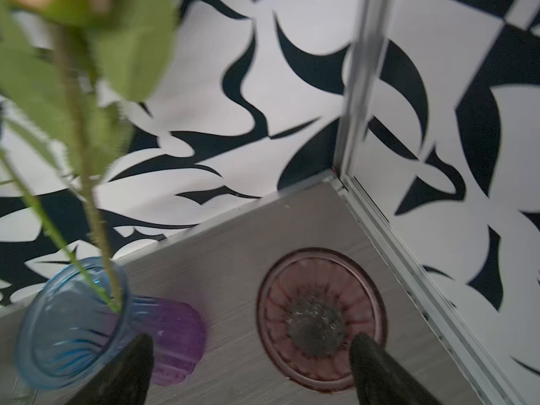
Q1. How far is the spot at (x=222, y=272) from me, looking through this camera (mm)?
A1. Roughly 437 mm.

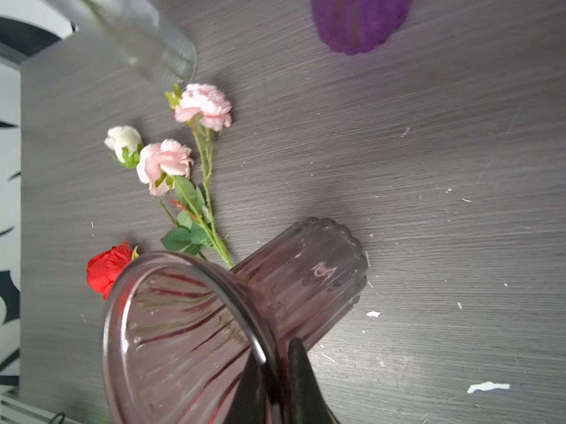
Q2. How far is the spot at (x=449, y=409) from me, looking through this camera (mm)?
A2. Roughly 239 mm.

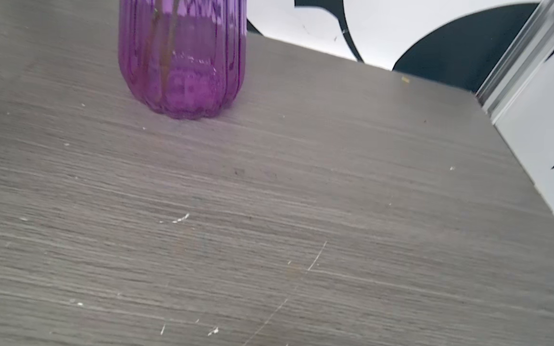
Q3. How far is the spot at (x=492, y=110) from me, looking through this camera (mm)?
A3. Roughly 499 mm.

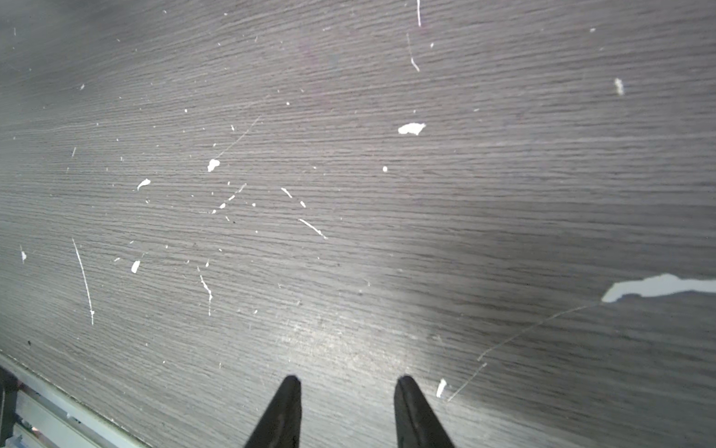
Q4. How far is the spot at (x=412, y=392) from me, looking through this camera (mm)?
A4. Roughly 84 mm.

